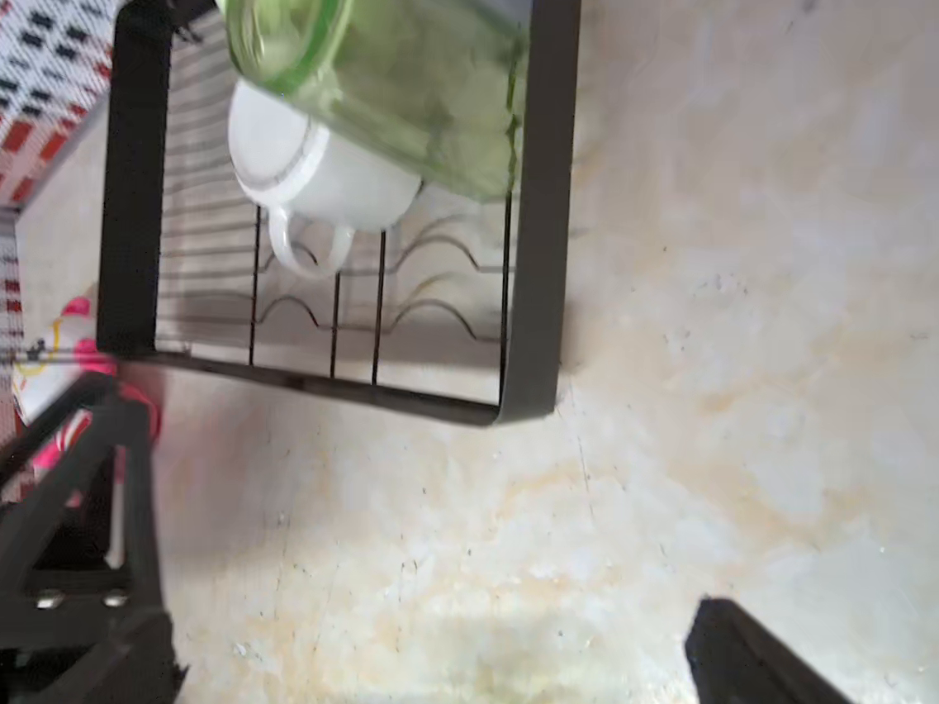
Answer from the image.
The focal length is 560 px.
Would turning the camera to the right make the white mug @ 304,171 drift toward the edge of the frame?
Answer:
yes
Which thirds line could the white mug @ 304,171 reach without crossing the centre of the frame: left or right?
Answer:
left
